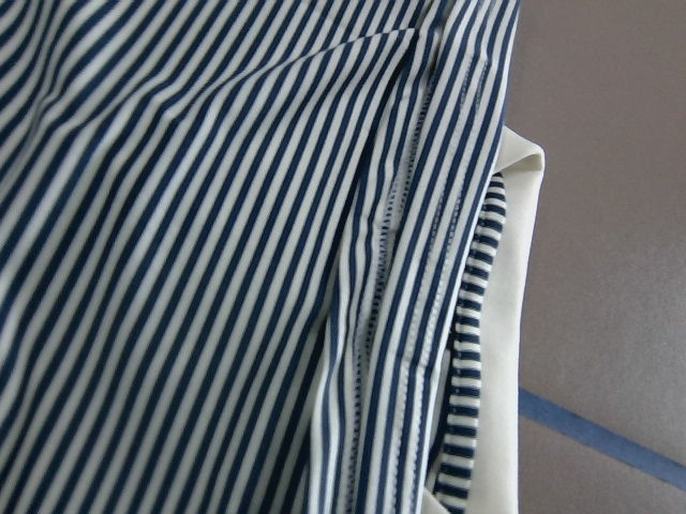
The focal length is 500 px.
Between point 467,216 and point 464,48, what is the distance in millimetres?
81

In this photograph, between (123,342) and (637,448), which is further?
(637,448)

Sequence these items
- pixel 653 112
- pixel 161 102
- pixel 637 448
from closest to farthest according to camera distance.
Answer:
1. pixel 161 102
2. pixel 637 448
3. pixel 653 112

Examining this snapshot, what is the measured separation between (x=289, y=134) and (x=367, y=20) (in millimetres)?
70

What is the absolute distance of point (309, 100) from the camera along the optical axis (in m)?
0.192

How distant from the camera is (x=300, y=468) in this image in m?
0.154

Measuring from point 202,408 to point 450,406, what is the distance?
0.272 feet

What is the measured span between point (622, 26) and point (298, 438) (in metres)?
0.293

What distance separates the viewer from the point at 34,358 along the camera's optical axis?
5.56 inches

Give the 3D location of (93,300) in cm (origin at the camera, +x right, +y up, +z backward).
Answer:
(-7.6, -1.4, -15.0)

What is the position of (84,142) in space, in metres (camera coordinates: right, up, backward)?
(-0.083, 0.036, -0.158)

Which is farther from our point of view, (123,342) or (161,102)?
(161,102)

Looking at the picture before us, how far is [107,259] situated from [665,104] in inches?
11.87

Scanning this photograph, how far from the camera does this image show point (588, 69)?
0.268 meters

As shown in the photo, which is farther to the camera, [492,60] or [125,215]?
[492,60]

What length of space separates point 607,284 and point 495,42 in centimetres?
12.3

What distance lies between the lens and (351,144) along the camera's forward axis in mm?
190

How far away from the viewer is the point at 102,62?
17.0 cm

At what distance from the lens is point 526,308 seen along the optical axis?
0.211 meters

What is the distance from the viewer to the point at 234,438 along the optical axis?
15.1 cm

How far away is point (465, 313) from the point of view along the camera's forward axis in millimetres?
186

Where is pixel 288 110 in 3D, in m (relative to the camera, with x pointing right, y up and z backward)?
(-0.021, 0.055, -0.188)

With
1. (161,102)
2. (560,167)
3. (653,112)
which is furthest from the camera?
(653,112)
